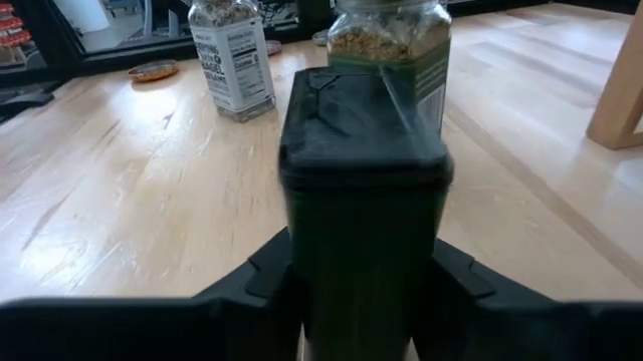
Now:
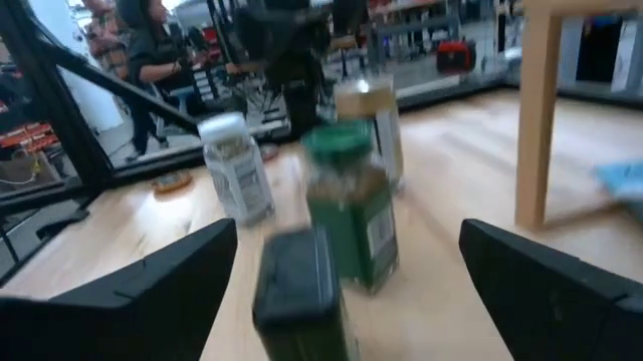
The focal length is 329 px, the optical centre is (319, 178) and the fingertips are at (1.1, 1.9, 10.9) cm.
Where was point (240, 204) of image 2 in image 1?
[233, 88]
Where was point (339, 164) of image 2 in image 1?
[386, 6]
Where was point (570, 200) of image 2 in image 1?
out of view
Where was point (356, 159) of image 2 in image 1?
[413, 4]
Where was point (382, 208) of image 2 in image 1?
[437, 83]
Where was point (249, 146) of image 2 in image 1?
[249, 13]
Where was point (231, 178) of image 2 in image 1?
[223, 52]
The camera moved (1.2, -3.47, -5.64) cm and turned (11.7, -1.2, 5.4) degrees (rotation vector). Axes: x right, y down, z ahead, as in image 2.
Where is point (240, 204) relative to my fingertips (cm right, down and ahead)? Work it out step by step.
Same point in image 1: (233, 88)
Lens distortion: small
Corrected for the turn = (233, 88) rotated by (-11.7, 1.2, -5.4) degrees = (238, 165)
Shift in y = 165 - 204 = -39 px
Pixels from centre = 165 - 178 = -13 px
Depth = (focal length * move down - pixels from centre * move ahead) / shift = (329 * (-3.47) - (-13) * (-5.64)) / (-39) = (-1141.63 - 73.32) / (-39) = -1214.95 / (-39) = 31.2 cm
Right of the camera = (x - centre x) * depth / focal length = (240 - 319) * 31.2 / 329 = -7.5 cm
Down from the camera = (y - centre y) * depth / focal length = (204 - 178) * 31.2 / 329 = 2.5 cm
From the fingertips = (right, down, depth) - fingertips = (-7.5, 2.5, 31.2) - (1.1, 1.9, 10.9) = (-8.6, 0.6, 20.3) cm
Would closing now pinch that exact spot? no
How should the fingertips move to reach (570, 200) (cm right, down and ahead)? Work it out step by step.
Same point in image 1: out of view, so can't triangulate
Estimated depth ~ 25.4 cm
Right of the camera ~ 19.7 cm
Down from the camera ~ 1.7 cm
From the fingertips = (right, down, depth) - fingertips = (19.7, 1.7, 25.4) - (1.1, 1.9, 10.9) = (18.6, -0.2, 14.5) cm
Would closing now pinch that exact spot? no
